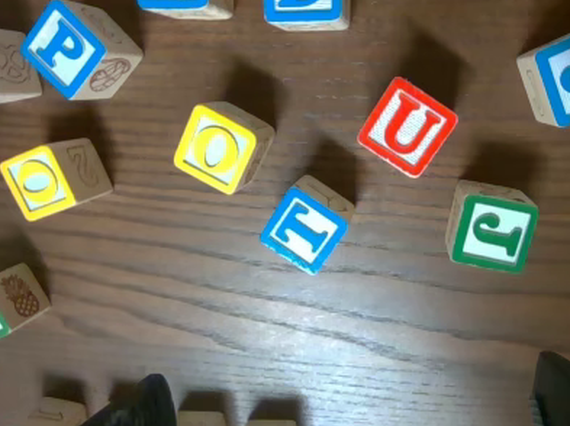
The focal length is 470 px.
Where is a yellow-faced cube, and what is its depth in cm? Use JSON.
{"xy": [57, 178], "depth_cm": 21.3}
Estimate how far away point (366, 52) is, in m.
0.21
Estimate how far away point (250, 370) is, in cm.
26.4
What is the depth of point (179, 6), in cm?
18.4
